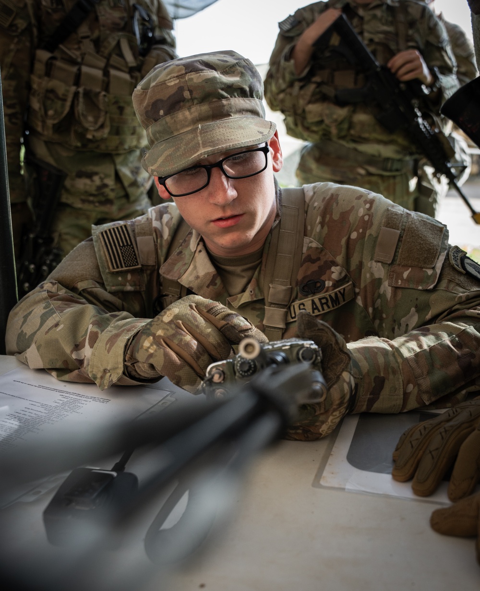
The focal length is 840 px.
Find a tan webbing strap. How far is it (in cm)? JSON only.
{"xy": [283, 262], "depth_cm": 118.5}
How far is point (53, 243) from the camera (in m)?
2.062
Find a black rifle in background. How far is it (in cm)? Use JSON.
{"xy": [41, 230], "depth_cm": 203.2}
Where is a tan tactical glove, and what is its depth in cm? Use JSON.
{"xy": [186, 342], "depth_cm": 96.3}
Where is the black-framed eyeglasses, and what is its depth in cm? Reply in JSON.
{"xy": [226, 165], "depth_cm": 108.6}
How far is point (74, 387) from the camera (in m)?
1.066
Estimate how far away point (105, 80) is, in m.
1.999
